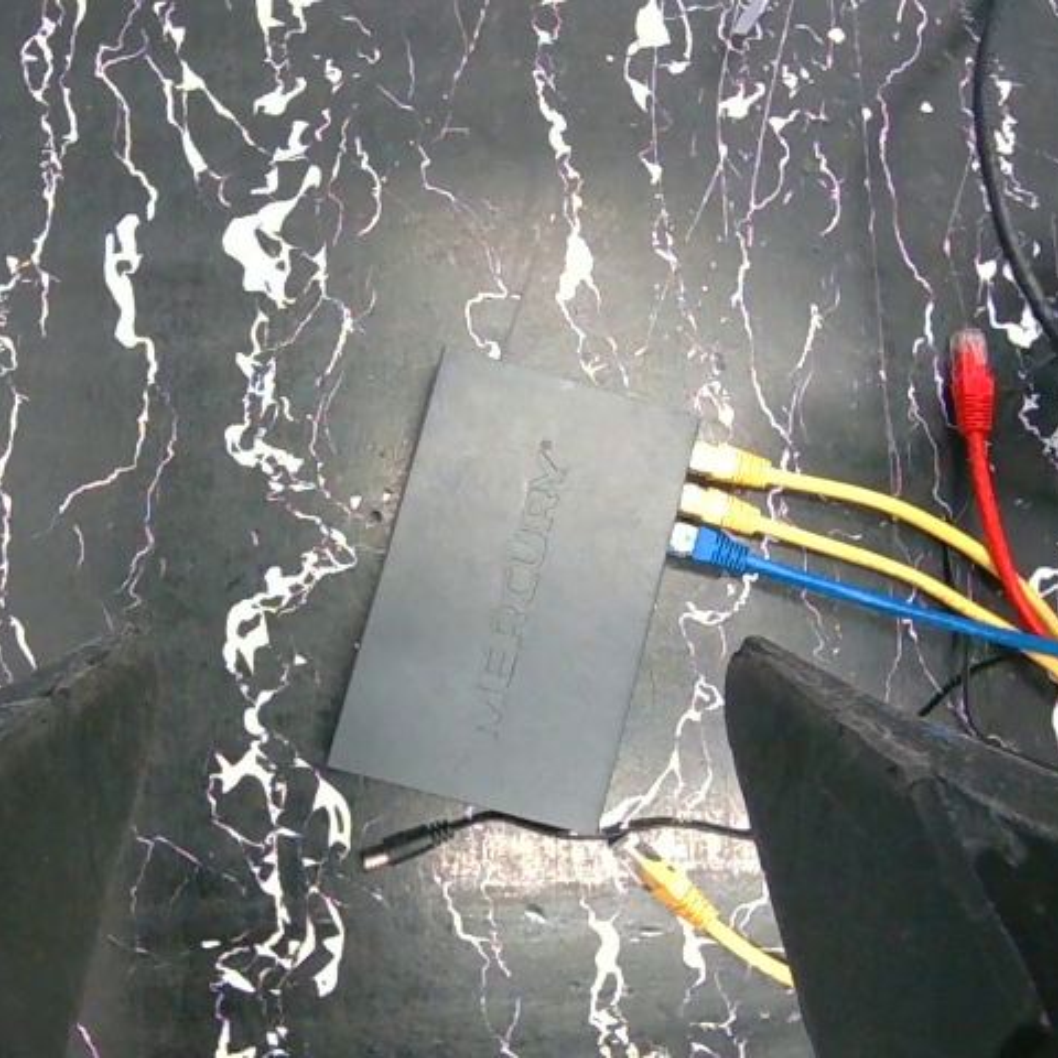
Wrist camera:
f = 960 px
Would a gripper moving from the switch to the loose red plug at pixel 970,386 need to go leftward in the frame?
No.

Suppose the picture is shown in a mirror. Does the blue plug at pixel 706,547 then appear on the left?
Yes.

If the loose yellow plug at pixel 666,882 were packed so it is in the same image column as the small black barrel plug at pixel 393,847, would that mean pushing it left?
Yes.

If you pull the blue plug at pixel 706,547 toward the centre of the photo, on which side of it are you, right or left?
Left.

Zoomed in at the bottom of this image and scrolling up, which of the small black barrel plug at pixel 393,847 or the switch comes into view first?
The small black barrel plug.

Is the switch the wrong answer to 'which is more to the right in this image, the switch or the loose red plug at pixel 970,386?'
Yes.

